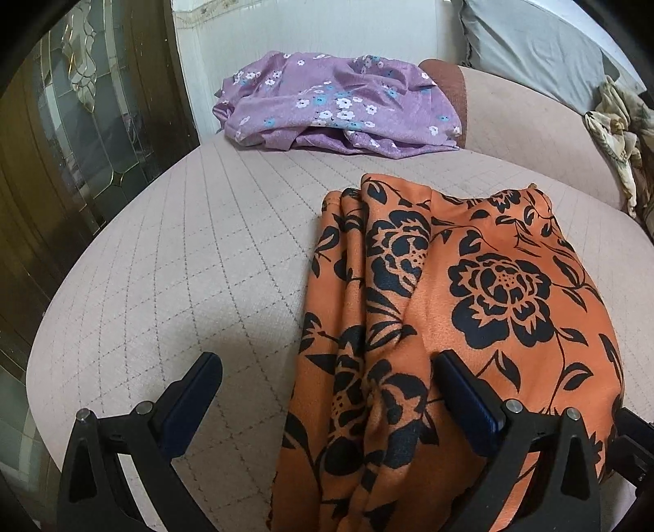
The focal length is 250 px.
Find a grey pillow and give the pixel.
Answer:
[531,45]

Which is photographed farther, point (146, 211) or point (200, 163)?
point (200, 163)

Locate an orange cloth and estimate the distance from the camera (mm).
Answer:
(471, 286), 117 mm

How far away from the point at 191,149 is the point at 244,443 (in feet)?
3.47

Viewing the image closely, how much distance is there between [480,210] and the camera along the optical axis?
17.3 cm

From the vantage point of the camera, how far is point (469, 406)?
0.07 meters

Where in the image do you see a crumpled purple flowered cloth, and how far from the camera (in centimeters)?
(339, 106), 33.3 centimeters

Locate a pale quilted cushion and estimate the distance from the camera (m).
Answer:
(184,265), 0.210 m

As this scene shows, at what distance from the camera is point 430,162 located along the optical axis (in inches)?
13.71

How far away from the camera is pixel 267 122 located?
34.7 cm

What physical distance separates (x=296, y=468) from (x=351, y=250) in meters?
0.12

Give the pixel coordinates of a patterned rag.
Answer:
(616, 135)

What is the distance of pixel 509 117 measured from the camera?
36.4 centimetres

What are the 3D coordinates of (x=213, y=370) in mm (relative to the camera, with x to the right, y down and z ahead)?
(-51, 40, 101)

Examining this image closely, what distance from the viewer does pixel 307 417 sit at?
0.330 feet

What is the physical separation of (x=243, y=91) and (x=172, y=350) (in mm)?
676

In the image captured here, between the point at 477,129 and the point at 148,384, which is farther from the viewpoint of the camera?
the point at 477,129

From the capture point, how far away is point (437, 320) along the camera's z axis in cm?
10.8

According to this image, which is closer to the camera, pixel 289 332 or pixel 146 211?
pixel 289 332

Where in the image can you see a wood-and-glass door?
(82,144)

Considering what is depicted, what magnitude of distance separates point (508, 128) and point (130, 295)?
73.2 centimetres

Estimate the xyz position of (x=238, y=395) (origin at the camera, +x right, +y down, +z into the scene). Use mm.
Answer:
(-51, 67, 130)

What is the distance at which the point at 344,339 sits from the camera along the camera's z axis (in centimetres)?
12.1
